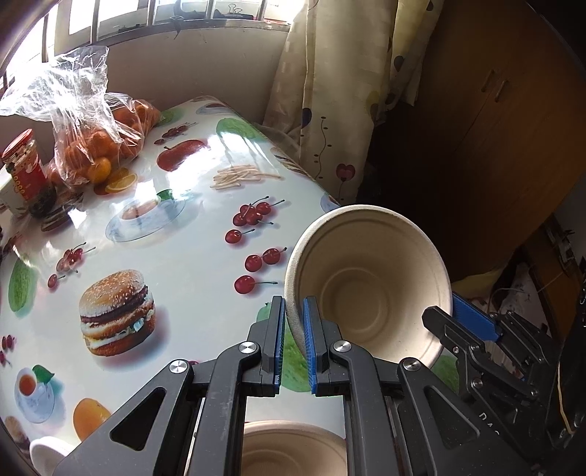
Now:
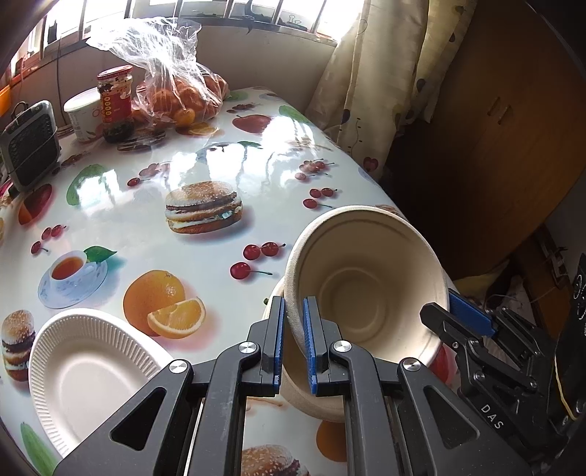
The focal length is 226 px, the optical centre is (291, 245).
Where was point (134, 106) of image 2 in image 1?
[52, 167]
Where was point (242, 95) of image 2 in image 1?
[177, 114]
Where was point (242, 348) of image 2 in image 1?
on the gripper
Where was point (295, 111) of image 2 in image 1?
[240, 122]
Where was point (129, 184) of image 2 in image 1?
[49, 284]
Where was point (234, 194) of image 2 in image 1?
[146, 290]
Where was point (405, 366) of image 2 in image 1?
on the gripper
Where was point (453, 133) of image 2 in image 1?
[443, 115]
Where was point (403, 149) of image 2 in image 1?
[387, 139]
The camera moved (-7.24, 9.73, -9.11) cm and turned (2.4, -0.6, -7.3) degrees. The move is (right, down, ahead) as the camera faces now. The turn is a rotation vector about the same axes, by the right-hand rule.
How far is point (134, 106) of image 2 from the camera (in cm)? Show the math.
Match in image 1: (52, 167)
Lens distortion: too large to triangulate
Depth ~ 29.3 cm
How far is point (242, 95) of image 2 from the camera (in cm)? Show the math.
Match in image 1: (177, 114)
Lens distortion: too large to triangulate
Depth ~ 47.6 cm
